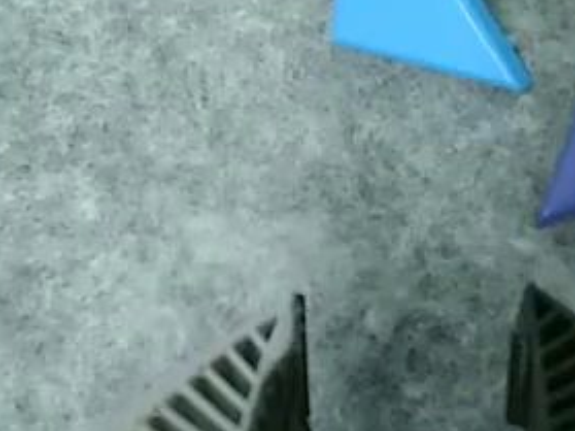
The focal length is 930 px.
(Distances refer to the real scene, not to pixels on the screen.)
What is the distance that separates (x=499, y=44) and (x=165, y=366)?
7.5cm

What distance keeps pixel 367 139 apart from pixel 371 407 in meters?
0.044

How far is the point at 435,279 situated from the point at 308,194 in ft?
0.085

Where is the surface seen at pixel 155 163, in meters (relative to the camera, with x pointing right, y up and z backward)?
(-0.022, 0.009, -0.164)

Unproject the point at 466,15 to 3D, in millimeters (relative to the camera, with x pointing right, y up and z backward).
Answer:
(29, 32, -147)

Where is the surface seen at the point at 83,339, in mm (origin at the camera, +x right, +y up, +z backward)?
(-33, -20, -160)

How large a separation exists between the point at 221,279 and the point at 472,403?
0.046 meters

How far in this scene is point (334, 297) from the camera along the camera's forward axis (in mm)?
151

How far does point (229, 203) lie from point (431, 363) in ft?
0.143

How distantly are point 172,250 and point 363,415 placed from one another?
4.3 centimetres

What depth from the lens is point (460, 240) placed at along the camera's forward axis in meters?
0.150

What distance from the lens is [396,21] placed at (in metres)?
0.152

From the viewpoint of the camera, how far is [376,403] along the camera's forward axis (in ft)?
0.479

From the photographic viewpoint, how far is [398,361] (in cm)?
14.7

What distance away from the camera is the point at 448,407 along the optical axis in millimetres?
143

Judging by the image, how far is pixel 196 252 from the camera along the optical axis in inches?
6.24

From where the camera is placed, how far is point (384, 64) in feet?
0.522

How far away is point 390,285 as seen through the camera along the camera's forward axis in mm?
150
